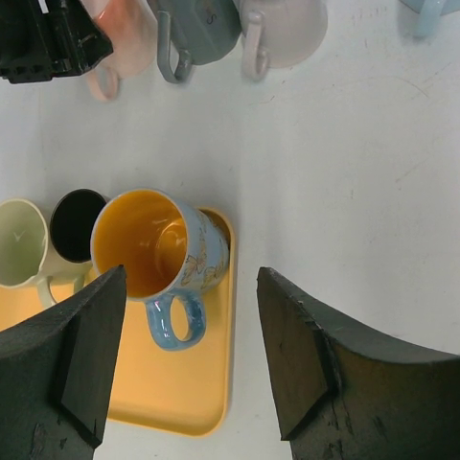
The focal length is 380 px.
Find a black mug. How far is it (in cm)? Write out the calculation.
Position in the image: (78, 225)
Edges: (65, 258), (84, 189)
Size in the image = √((84 - 65)² + (258 - 189)²) = 72 px
True size ≈ 6.6 cm
Depth = focal length · true size / size in the image = 380 · 6.6 / 72 = 34.8 cm
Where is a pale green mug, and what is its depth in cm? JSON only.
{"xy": [12, 244], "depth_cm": 39.9}
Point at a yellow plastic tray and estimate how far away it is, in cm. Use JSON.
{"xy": [199, 393], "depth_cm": 36.5}
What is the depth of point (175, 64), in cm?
41.2
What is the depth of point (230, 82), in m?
0.403
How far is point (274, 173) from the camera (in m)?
0.372
